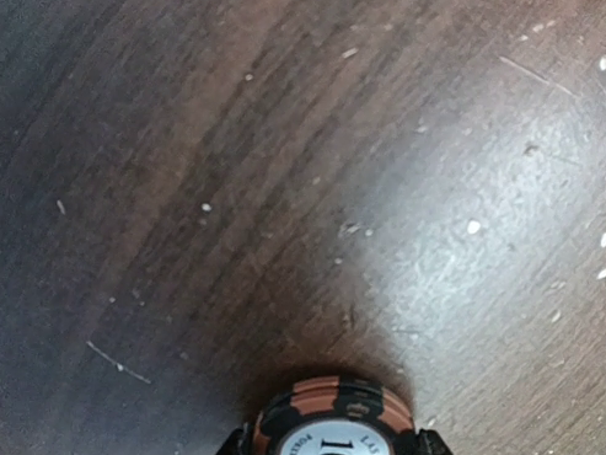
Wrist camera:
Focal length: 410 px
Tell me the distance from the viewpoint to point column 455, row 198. ~84 millimeters
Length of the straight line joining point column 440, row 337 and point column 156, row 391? ~71 millimeters
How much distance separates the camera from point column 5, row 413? ~94 millimeters
